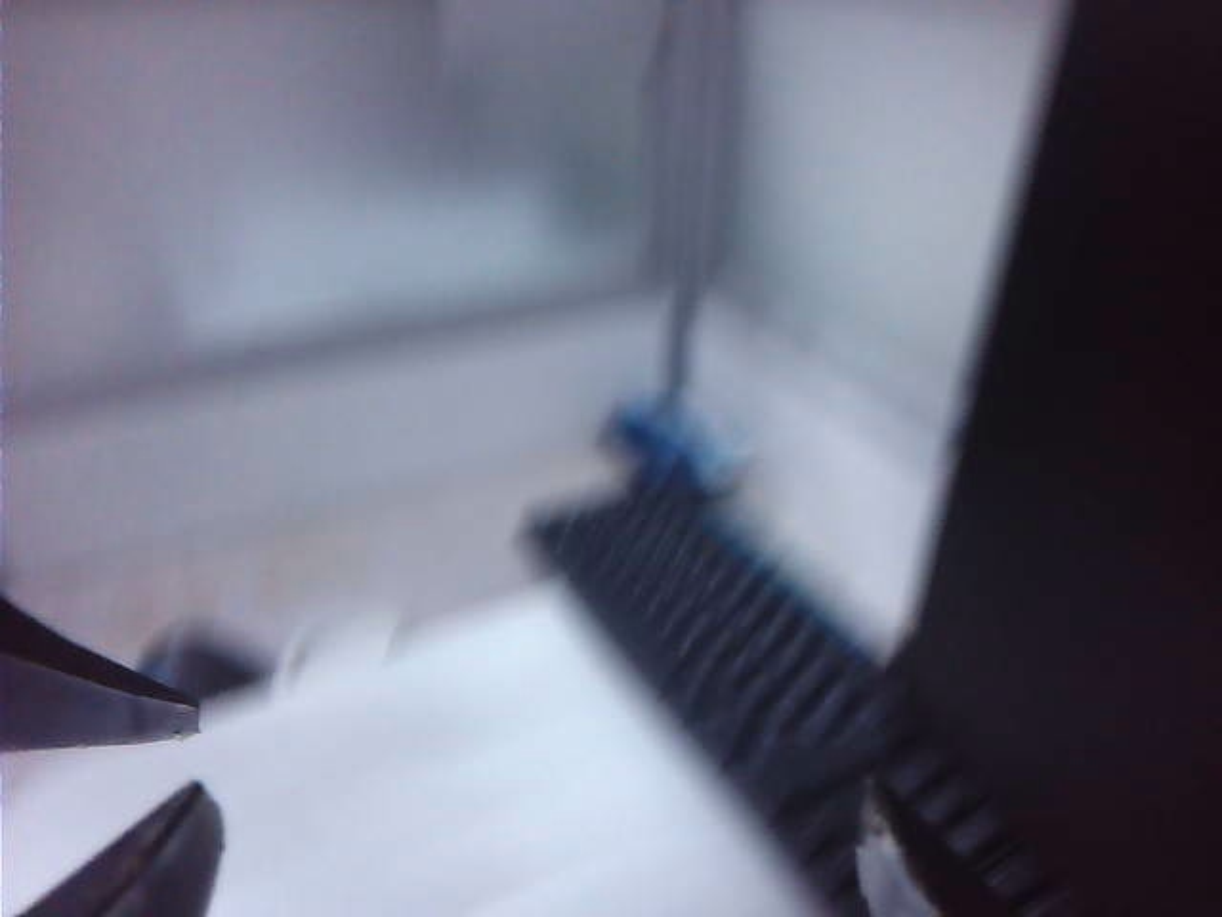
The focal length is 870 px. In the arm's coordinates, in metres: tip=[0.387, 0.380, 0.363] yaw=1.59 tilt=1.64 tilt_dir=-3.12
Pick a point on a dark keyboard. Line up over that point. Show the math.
Dark keyboard: at (745, 652)
Where the gripper would land: below the image
Offset right in the image ~ 0.082 m
Offset up in the image ~ 0.335 m
Image right, in the arm's axes = (cos(yaw), sin(yaw)) = (cos(1.59), sin(1.59)) = (-0.019, 1.000)
Image up, in the arm's axes = (-sin(yaw), cos(yaw)) = (-1.000, -0.019)
Move = offset right * image right + offset up * image up = 0.082 * (-0.019, 1.000) + 0.335 * (-1.000, -0.019) = (-0.337, 0.076) m
Target = tip + move = (0.387, 0.380) + (-0.337, 0.076) = (0.050, 0.456) m
Length of the move = sqrt((-0.337)**2 + 0.076**2) = 0.345 m
Lined up already (within 0.02 m)? 0.345 >= 0.02, so no
